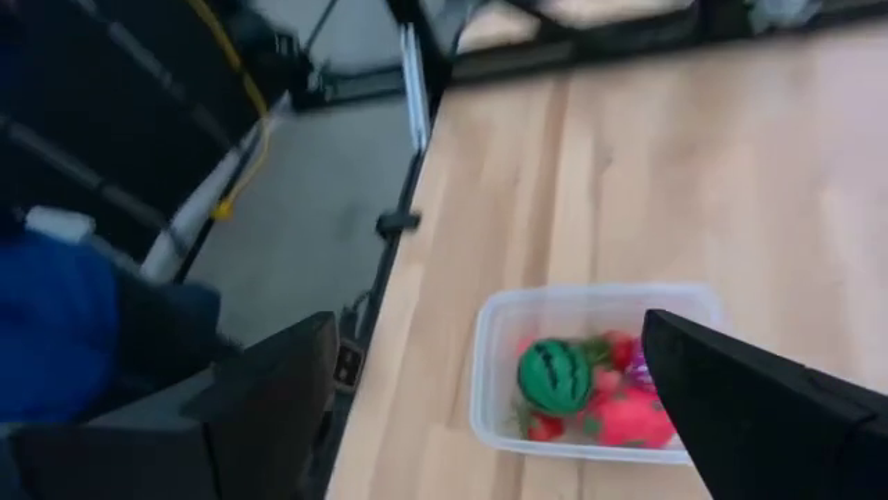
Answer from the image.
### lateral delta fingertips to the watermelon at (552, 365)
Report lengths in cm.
Best guess: 6.8 cm to the right.

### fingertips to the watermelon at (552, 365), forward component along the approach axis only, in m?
The watermelon at (552, 365) is 0.185 m ahead.

